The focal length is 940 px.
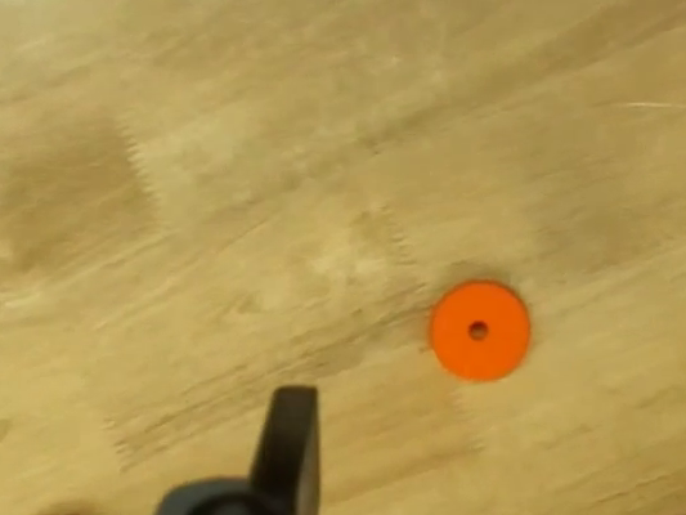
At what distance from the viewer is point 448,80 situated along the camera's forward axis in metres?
0.359

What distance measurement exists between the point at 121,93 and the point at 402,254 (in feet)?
0.400

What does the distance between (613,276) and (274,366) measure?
0.135m

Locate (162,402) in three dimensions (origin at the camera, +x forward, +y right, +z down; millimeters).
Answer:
(366, -69, 56)

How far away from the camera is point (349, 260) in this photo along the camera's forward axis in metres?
0.362

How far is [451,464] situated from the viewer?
0.361 meters

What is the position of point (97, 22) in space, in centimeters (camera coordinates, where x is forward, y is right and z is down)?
(36.5, -9.2, -8.8)

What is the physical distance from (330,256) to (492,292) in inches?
2.49

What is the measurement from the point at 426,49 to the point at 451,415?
0.458 feet

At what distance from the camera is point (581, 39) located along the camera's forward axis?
356 mm

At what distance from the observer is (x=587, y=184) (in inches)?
14.05

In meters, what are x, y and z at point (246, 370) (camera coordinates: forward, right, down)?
(0.365, -0.037, 0.044)

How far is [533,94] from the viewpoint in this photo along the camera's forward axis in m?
0.357

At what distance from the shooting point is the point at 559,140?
1.172 ft

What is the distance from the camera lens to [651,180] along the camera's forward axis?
0.356 m

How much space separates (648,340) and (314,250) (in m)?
0.133

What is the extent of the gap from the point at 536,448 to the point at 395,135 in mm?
132

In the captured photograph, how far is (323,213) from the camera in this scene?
362mm
